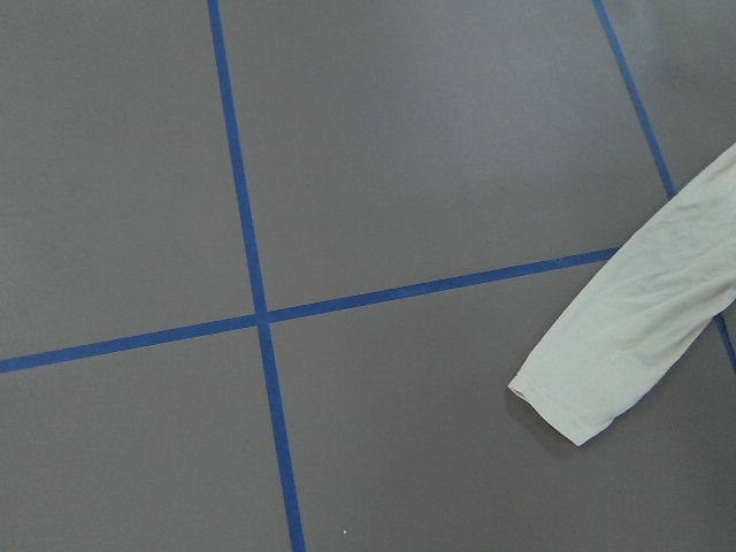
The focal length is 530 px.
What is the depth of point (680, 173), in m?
0.524
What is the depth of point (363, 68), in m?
0.513
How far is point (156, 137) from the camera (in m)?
0.468
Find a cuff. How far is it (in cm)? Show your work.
Position in the image: (559, 412)
Edge pixels: (508, 385), (593, 436)
Apparent span = √((593 − 508)² + (436 − 385)²) = 99 px
Real span ≈ 8.0 cm
Depth = focal length × real span / apparent span = 530 × 8.0 / 99 = 42.8 cm
